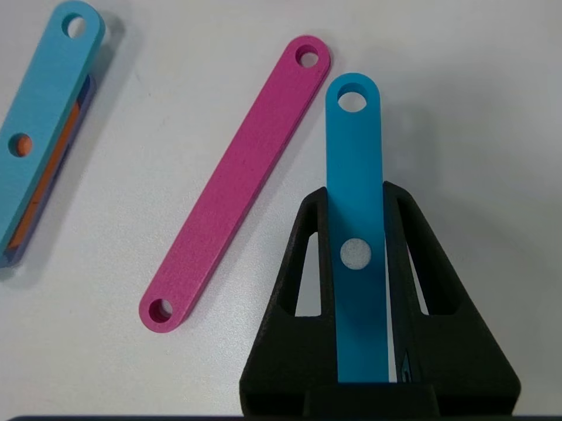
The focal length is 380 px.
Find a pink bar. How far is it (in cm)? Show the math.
Location: (295, 80)
Endpoints: (151, 330), (318, 39)
Size in the image = √((318 − 151)² + (330 − 39)²) = 336 px
True size ≈ 12.7 cm
Depth = focal length × true size / size in the image = 380 × 12.7 / 336 = 14.4 cm
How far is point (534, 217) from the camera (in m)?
0.148
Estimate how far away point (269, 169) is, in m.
0.148
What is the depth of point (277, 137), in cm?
14.6
